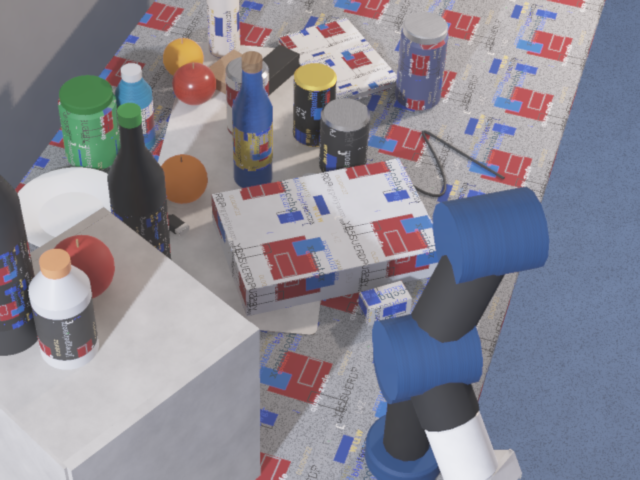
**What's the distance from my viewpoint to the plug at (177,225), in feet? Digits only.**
6.1

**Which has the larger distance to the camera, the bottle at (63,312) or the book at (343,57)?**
book

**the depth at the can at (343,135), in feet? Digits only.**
6.2

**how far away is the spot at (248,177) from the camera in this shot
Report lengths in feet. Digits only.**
6.3

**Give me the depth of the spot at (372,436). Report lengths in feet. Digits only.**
5.2

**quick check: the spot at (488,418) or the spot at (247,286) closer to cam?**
spot at (247,286)

